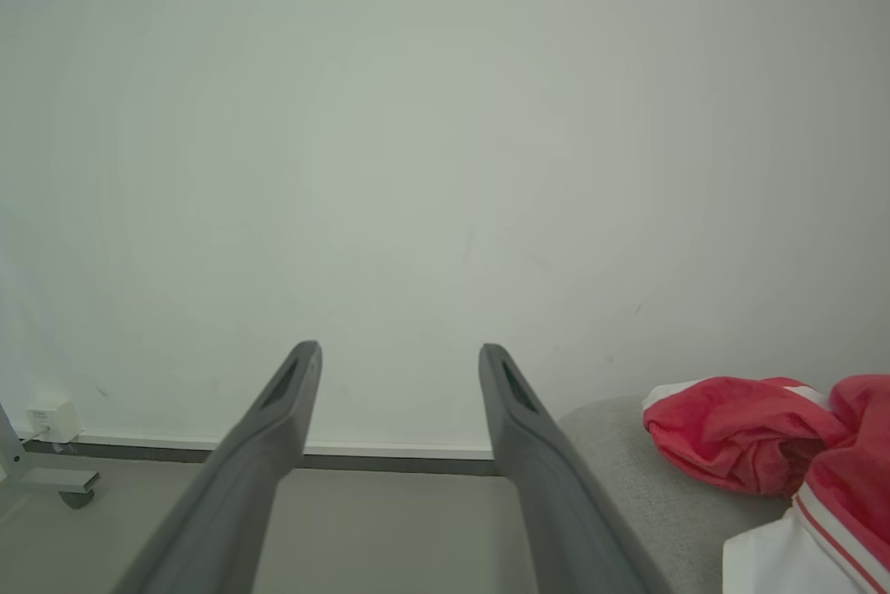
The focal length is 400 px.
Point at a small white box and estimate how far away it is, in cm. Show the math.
Location: (53, 415)
Edges: (33, 429), (76, 414)
Size in pixels = √((76 − 33)² + (429 − 414)²) = 46 px
True size ≈ 9.6 cm
Distance from the camera = focal length × true size / size in pixels = 400 × 9.6 / 46 = 83.5 cm
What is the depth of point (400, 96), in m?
0.567
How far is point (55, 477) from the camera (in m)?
0.786
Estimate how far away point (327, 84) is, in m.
0.573
